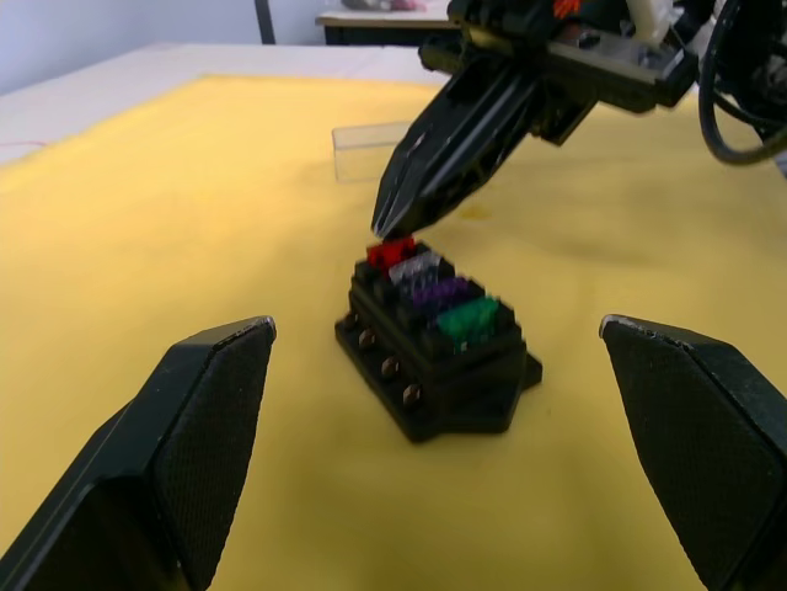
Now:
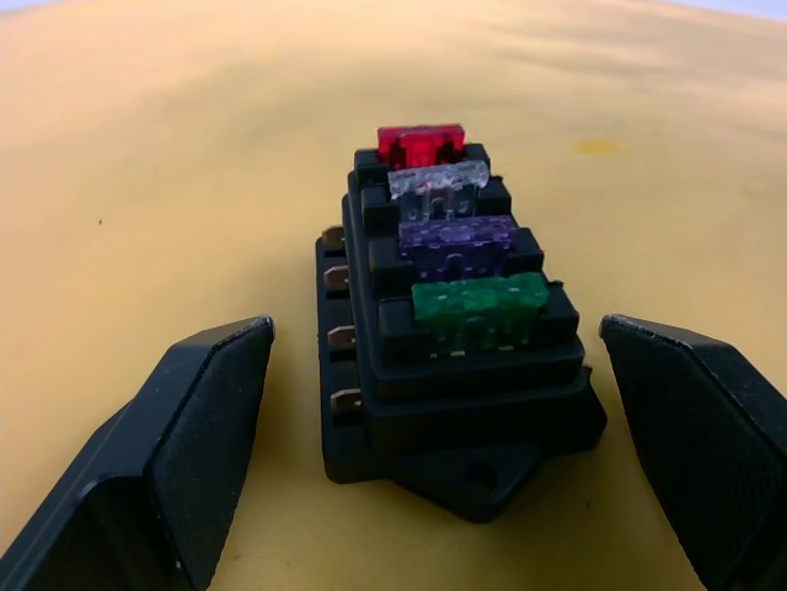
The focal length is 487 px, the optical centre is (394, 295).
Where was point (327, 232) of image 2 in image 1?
[348, 319]
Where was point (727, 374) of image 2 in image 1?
on the gripper
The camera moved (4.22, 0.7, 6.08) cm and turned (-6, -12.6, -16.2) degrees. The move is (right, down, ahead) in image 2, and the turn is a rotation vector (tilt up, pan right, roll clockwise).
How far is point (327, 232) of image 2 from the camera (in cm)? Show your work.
Same point in image 1: (348, 319)
Lens distortion: small
Corrected for the turn = (348, 319) rotated by (6, 12.6, 16.2) degrees = (457, 270)
Parallax in x = 457 − 327 = 130 px
Pixels from centre = 457 − 394 = 63 px
Depth = (focal length × move right − pixels from centre × move ahead) / parallax = (487 × 4.22 − 63 × 6.08) / 130 = (2055.14 − 383.04) / 130 = 1672.1 / 130 = 12.9 cm
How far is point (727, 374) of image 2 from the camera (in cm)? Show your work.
Same point in image 1: it moves with the camera, so can't triangulate
Estimated depth ≈ 6.7 cm
